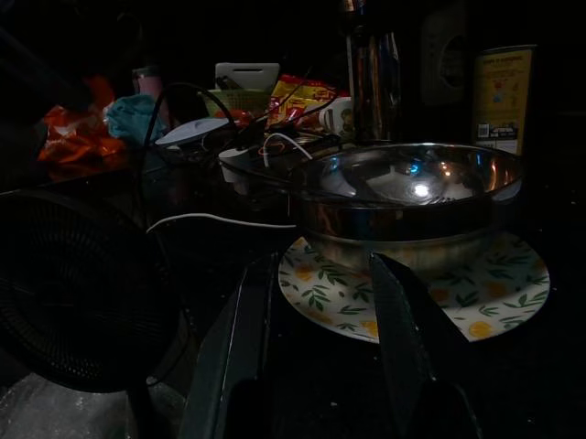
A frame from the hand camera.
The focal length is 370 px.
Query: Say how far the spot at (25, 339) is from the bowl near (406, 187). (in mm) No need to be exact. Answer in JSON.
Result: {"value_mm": 645}
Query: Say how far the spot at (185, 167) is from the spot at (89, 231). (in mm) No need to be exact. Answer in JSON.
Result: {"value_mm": 253}
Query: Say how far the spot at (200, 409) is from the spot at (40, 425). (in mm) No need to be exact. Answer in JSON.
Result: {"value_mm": 944}
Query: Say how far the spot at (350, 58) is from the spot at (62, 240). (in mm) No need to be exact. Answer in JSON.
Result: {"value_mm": 490}
